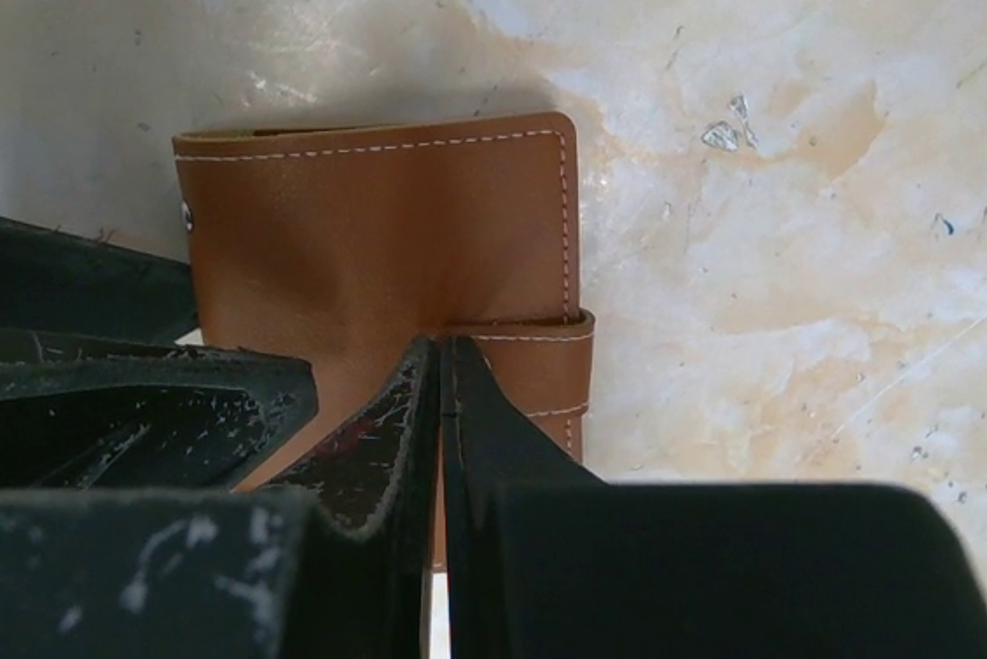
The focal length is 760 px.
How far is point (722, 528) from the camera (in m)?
0.033
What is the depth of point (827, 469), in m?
0.192
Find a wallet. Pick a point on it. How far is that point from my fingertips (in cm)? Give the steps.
Where the fingertips would meet: pixel (445, 349), depth ~ 14.9 cm
Wallet: pixel (379, 235), depth ~ 15.1 cm
Forward = object depth - fingertip depth = 15.1 - 14.9 = 0.2 cm
Right of the fingertips ~ -1.3 cm
Down from the fingertips ~ -2.2 cm
Straight-line distance = sqrt(forward**2 + right**2 + down**2) = sqrt(0.2**2 + (-1.3)**2 + (-2.2)**2) = 2.6 cm
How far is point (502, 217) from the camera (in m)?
0.152
